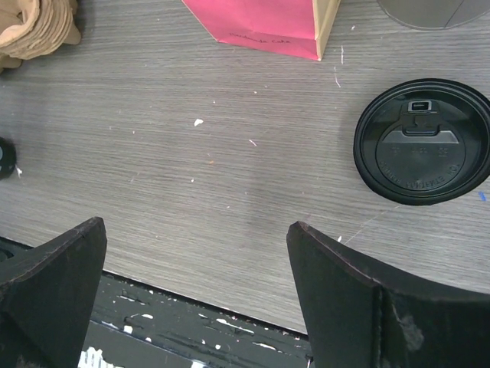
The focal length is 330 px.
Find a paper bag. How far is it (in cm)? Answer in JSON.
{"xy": [275, 26], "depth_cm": 26.1}
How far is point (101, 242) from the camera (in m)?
0.14
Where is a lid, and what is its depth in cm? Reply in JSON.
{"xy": [429, 139], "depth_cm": 24.8}
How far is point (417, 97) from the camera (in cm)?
25.0
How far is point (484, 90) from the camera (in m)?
0.26
